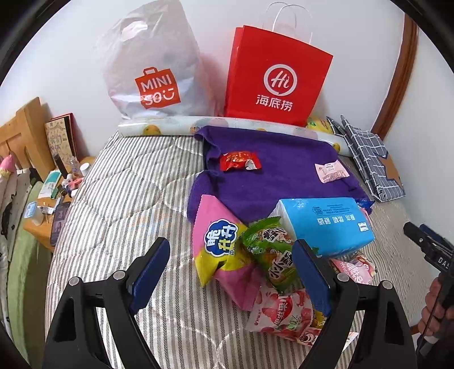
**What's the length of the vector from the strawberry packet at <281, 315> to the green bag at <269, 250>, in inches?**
3.0 in

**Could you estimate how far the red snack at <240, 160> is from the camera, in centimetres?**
29.9 cm

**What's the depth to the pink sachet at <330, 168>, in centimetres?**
35.2 cm

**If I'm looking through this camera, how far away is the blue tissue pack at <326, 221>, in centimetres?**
19.8 cm

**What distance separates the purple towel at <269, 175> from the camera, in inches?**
12.7 in

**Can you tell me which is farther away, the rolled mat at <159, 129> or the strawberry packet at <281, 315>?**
the rolled mat

